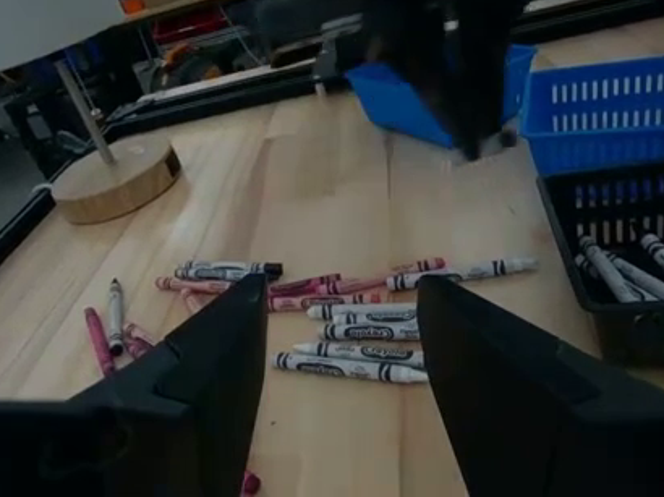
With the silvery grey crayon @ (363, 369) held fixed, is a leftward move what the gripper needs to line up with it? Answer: Nope.
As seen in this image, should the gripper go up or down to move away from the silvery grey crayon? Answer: Up.
